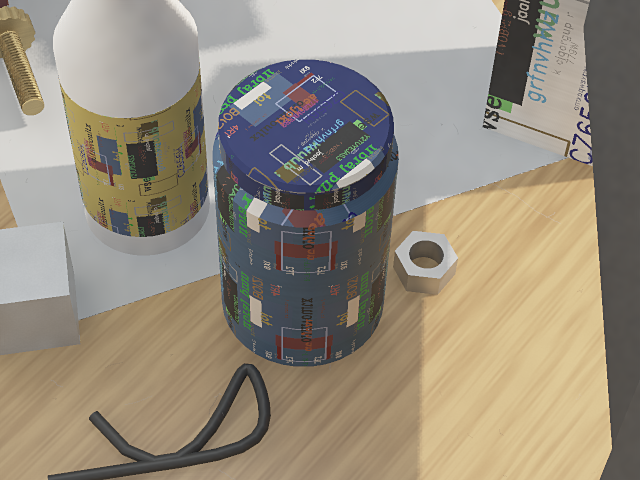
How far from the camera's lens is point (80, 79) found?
0.568 m

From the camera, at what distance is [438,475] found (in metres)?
0.595

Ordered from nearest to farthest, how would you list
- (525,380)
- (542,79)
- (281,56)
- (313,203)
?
(313,203) < (525,380) < (542,79) < (281,56)

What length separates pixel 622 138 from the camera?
51.6 centimetres

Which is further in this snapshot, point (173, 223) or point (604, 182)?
point (173, 223)

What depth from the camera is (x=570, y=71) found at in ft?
2.145

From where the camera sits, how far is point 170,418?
0.608m

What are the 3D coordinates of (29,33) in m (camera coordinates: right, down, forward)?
(-0.152, -0.108, 0.724)

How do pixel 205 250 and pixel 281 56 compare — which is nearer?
pixel 205 250

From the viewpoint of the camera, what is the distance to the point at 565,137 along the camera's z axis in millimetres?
689

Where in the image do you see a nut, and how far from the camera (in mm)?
[427, 249], 657 mm

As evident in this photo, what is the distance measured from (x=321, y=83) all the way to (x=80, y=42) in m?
0.100

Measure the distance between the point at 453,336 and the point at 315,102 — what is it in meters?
0.148

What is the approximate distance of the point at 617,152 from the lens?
0.524m

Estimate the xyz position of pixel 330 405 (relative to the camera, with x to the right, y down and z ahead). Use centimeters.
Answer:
(0.5, 7.3, 61.4)

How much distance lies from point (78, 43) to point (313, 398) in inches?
7.29

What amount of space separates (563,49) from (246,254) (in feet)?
0.624

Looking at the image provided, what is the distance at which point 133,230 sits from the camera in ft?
2.110
